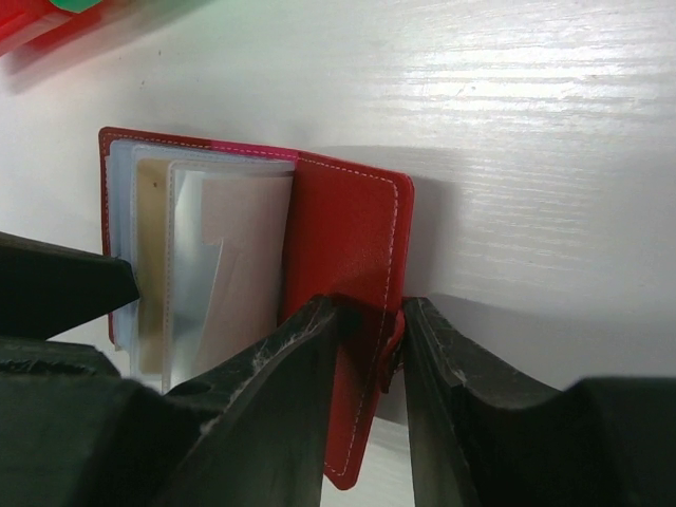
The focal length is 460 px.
Comparing the surface at (660, 407) with the surface at (635, 228), the object at greater depth is the surface at (635, 228).
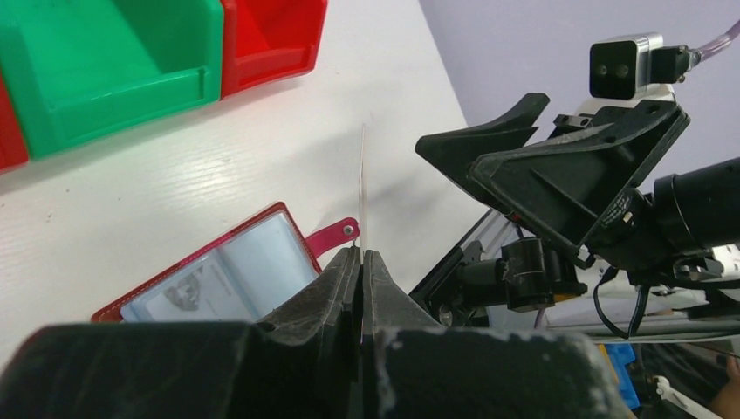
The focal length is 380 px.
Comparing the surface at (616, 120) with the surface at (318, 205), the object at greater depth is the surface at (318, 205).
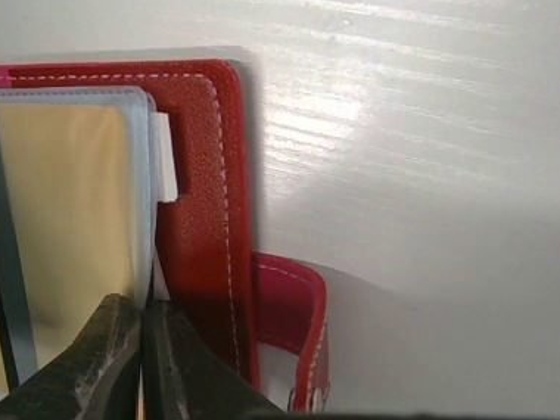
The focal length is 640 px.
Comparing the surface at (49, 96) with the surface at (510, 245), the object at greater depth is the surface at (49, 96).
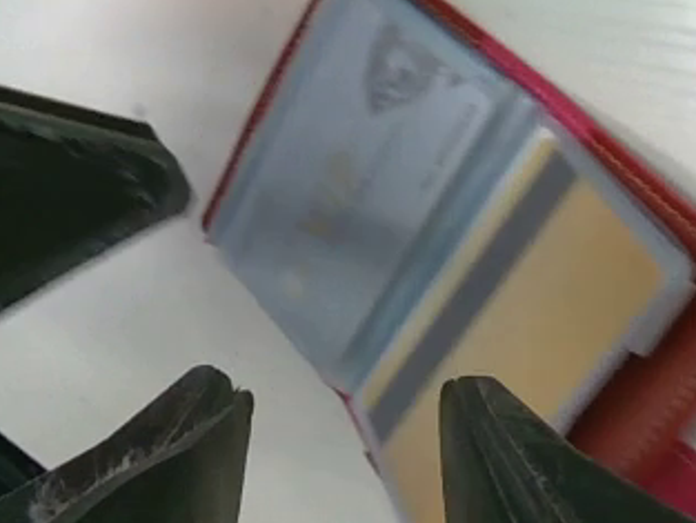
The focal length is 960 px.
Comparing the surface at (570, 303) with the surface at (14, 484), the object at greater depth is the surface at (14, 484).
